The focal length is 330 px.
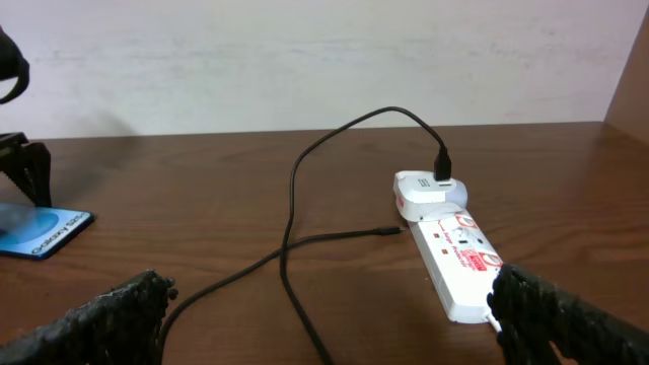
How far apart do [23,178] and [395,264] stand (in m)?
0.436

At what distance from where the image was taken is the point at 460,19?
522 mm

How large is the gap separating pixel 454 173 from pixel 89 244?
46.0 cm

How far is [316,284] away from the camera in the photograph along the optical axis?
11.92 inches

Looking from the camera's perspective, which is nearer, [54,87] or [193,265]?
[193,265]

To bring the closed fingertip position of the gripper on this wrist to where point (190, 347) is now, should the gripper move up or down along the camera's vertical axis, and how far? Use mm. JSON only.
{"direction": "down", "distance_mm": 94}

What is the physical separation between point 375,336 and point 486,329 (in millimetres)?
87

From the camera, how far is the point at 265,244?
350mm

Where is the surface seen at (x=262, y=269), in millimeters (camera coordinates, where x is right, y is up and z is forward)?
(-58, -86, 320)

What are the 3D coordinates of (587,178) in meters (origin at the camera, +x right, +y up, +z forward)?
(0.358, 0.003, 0.439)

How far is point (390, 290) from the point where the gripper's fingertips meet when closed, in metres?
0.217

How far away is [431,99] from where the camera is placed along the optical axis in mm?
589

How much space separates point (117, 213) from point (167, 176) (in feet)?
0.298

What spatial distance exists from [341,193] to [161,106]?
372 millimetres

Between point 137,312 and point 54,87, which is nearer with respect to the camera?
point 137,312

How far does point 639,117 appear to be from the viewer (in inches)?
21.44

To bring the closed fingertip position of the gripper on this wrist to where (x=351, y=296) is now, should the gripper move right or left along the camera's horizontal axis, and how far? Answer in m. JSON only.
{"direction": "right", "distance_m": 0.027}

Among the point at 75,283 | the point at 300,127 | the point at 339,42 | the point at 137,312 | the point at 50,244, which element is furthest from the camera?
the point at 300,127

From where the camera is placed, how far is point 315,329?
26.3 cm

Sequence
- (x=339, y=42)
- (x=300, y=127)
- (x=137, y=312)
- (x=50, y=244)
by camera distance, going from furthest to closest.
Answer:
(x=300, y=127), (x=339, y=42), (x=50, y=244), (x=137, y=312)

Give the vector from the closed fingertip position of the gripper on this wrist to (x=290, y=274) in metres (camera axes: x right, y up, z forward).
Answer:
(-0.029, -0.054, 0.219)

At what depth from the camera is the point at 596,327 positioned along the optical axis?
0.061 metres

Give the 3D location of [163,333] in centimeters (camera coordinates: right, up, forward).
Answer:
(-12.6, -12.2, 26.1)

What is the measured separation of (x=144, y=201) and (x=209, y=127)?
0.216 meters

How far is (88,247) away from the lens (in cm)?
35.4

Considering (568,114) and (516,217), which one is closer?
(516,217)

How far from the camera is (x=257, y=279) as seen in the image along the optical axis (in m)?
0.310
